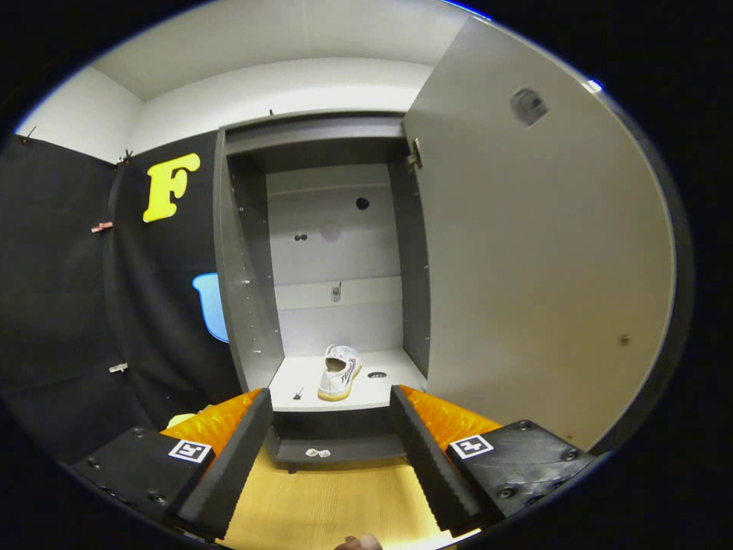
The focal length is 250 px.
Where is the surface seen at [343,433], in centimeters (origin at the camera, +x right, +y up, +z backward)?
(-3.9, -44.0, -49.2)

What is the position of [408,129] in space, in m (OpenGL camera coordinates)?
(0.088, 0.307, -0.385)

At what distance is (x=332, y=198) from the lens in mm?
632

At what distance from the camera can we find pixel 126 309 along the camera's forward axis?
0.593 metres

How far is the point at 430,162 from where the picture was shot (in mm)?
347

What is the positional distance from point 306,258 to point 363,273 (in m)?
0.154

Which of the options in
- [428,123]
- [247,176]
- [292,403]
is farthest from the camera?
[247,176]

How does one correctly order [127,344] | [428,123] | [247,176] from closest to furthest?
1. [428,123]
2. [247,176]
3. [127,344]

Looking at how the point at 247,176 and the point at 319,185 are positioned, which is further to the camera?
the point at 319,185

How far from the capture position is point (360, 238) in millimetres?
648

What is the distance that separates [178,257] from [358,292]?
2.056ft

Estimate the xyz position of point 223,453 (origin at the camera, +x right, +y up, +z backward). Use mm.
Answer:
(-52, -80, -60)

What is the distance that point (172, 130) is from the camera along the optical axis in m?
0.687

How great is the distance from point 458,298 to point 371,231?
1.242 feet

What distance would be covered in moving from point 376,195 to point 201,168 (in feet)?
2.150

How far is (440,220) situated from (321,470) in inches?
27.79

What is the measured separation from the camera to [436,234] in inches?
14.83

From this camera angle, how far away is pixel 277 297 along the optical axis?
0.638 m

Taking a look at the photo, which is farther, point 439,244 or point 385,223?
point 385,223

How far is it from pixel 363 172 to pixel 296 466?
91.6cm

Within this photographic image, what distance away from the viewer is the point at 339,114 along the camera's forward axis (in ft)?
1.208

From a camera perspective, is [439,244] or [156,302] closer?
[439,244]

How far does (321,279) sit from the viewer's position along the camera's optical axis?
64.7 cm
